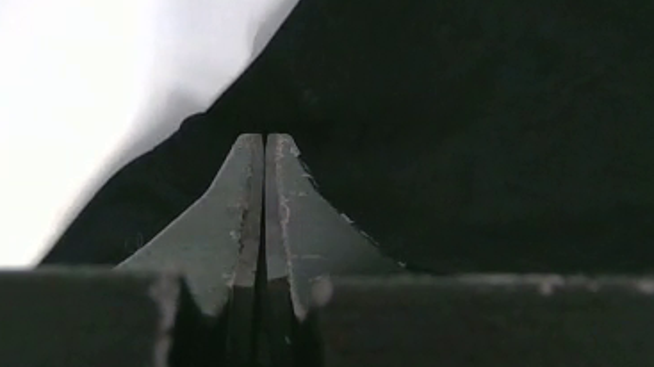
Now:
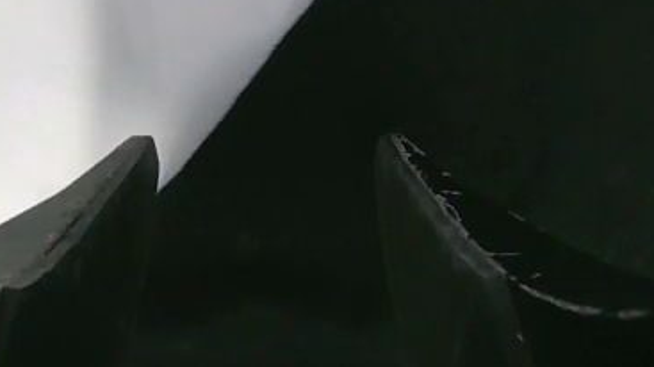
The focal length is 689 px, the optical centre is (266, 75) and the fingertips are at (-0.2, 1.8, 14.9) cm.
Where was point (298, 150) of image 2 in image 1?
[341, 28]
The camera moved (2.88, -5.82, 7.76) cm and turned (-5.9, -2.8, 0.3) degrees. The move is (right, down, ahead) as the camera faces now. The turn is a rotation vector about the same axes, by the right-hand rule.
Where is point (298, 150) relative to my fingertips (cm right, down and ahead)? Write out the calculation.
Same point in image 1: (341, 28)
Lens distortion: small
Without the rotation = (341, 28) rotated by (5.9, 2.8, -0.3) degrees = (376, -45)
Parallax in y = -45 - 150 = -195 px
Pixels from centre = -45 - 75 = -120 px
Depth = (focal length × move down - pixels from centre × move ahead) / parallax = (689 × (-5.82) - (-120) × 7.76) / (-195) = (-4009.98 - (-931.2)) / (-195) = -3078.78 / (-195) = 15.8 cm
Right of the camera = (x - centre x) × depth / focal length = (298 - 266) × 15.8 / 689 = 0.7 cm
Down from the camera = (y - centre y) × depth / focal length = (150 - 75) × 15.8 / 689 = 1.7 cm
From the fingertips = (right, down, depth) - fingertips = (0.7, 1.7, 15.8) - (-0.2, 1.8, 14.9) = (0.9, -0.1, 0.9) cm
Between the fingers? maybe
